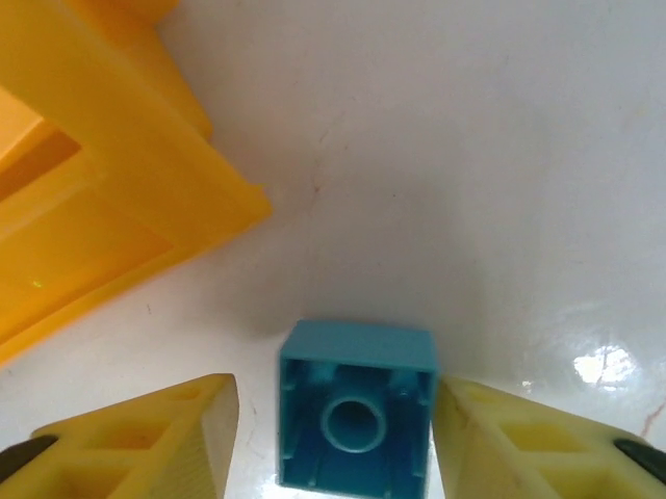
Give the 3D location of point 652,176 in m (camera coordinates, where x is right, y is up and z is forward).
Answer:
(0.068, 0.015, 0.085)

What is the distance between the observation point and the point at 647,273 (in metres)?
0.089

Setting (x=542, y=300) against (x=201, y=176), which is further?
(x=542, y=300)

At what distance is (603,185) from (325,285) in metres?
0.066

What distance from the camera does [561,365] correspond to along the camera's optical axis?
0.315 feet

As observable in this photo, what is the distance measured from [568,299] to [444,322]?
2.8 cm

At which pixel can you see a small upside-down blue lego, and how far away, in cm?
[357, 420], 8.4 cm

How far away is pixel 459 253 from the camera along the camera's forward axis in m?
0.095

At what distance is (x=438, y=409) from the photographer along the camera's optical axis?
0.089 metres

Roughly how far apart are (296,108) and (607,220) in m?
0.073

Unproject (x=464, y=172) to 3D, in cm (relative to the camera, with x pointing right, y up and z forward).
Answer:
(3.0, 1.7, 9.1)

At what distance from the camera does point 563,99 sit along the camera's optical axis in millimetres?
85

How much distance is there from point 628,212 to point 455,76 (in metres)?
0.048

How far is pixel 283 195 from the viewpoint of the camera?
0.323ft

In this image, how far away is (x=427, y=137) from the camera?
9.1 cm

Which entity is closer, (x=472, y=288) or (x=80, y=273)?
(x=80, y=273)

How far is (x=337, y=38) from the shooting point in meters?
0.090

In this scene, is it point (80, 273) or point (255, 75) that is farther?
point (255, 75)
